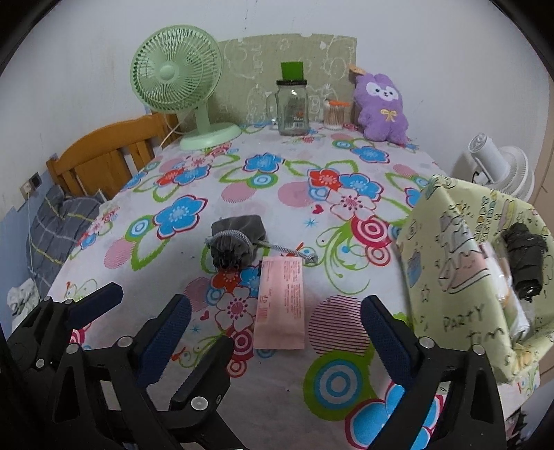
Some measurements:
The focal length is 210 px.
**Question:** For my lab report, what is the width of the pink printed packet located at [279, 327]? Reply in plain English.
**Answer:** Somewhere near 3.8 cm.

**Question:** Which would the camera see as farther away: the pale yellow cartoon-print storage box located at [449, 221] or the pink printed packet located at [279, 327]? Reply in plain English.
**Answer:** the pink printed packet

